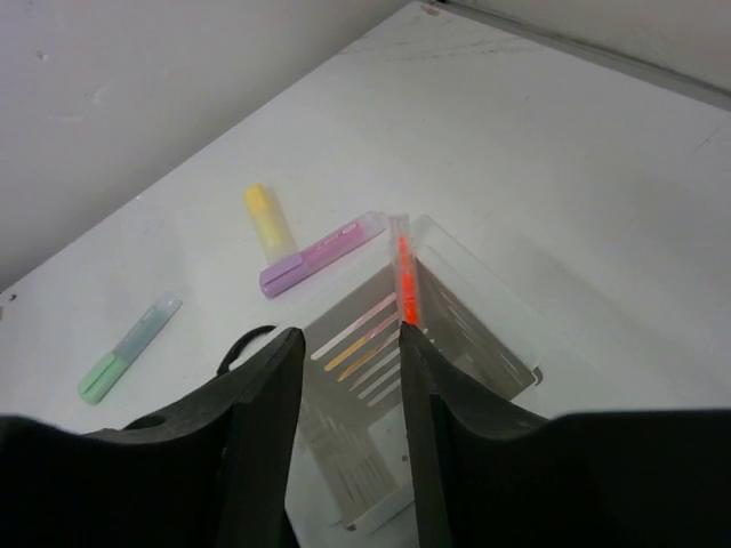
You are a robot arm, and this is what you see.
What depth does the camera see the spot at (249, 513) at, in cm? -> 8.0
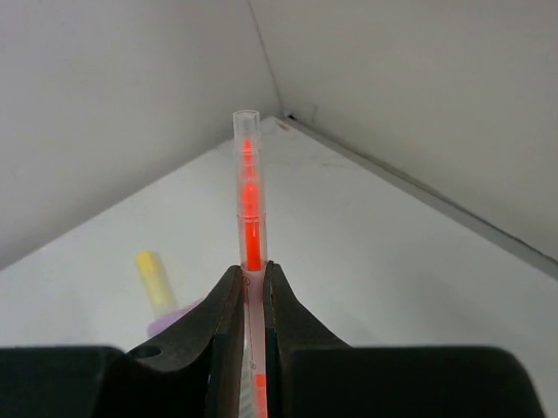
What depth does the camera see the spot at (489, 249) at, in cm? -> 42.6
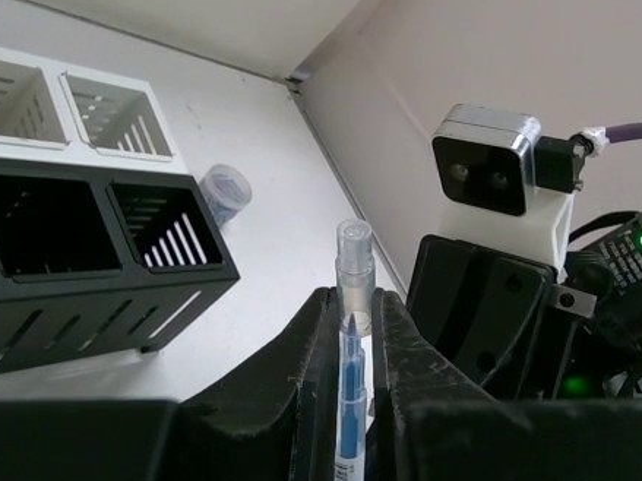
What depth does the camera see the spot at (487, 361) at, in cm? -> 21.9
